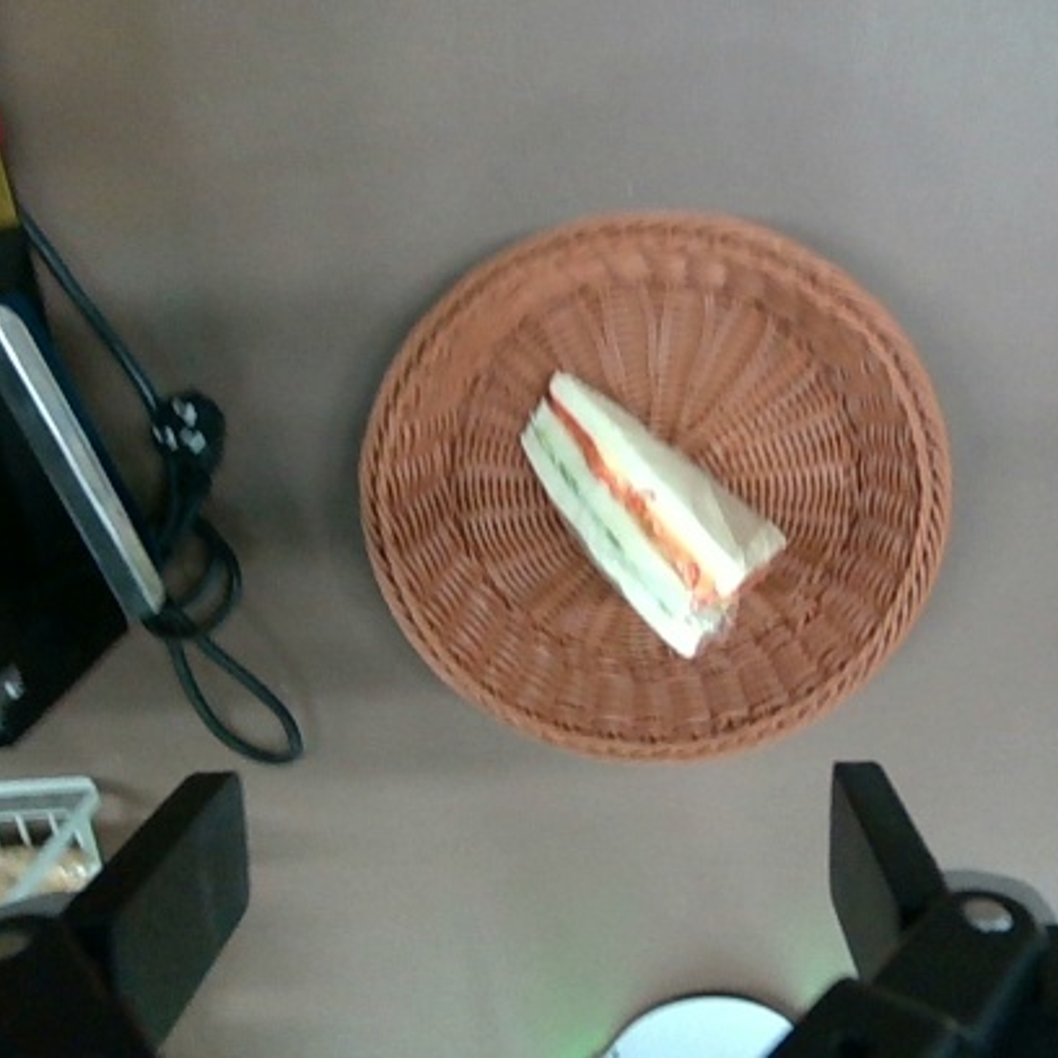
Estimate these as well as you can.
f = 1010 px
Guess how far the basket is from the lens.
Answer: 21.3 inches
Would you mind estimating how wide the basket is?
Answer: 11.5 inches
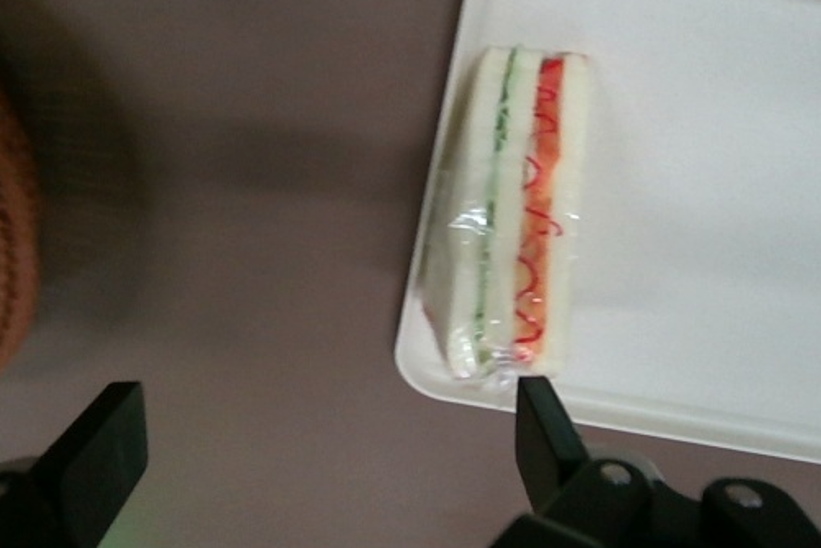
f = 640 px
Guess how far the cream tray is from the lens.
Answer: 12.5 inches
